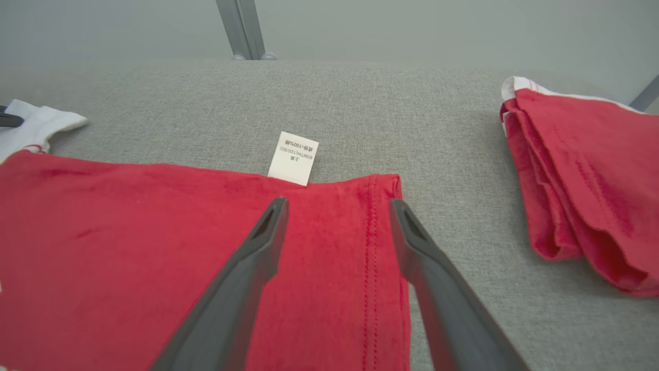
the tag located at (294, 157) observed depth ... 6.5 inches
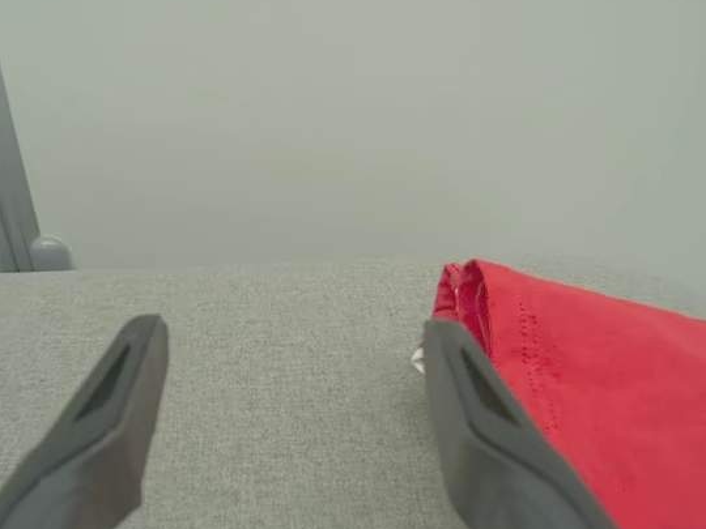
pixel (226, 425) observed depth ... 10.8 inches
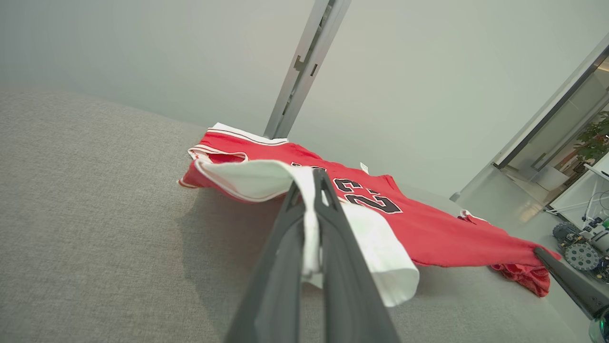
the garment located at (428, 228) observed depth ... 12.3 inches
